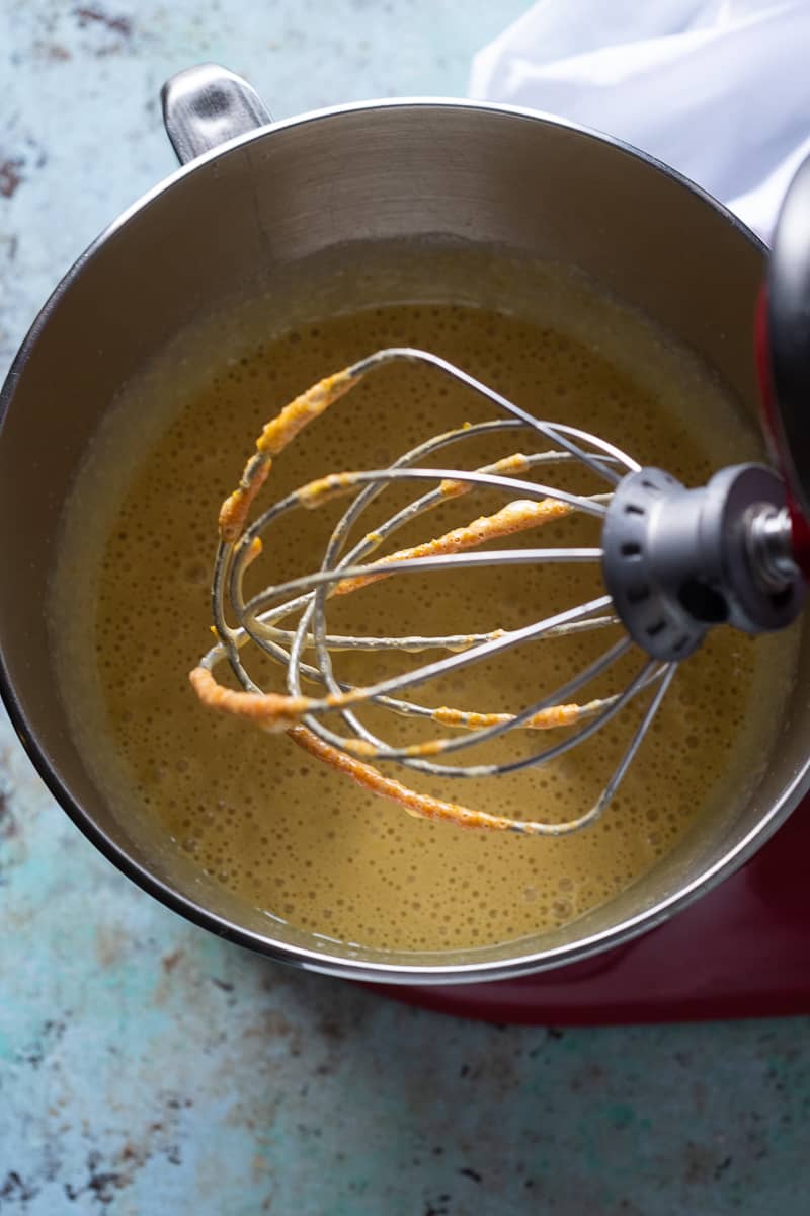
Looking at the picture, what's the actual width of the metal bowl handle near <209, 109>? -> 2.7 cm.
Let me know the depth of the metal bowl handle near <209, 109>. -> 56.7 cm.
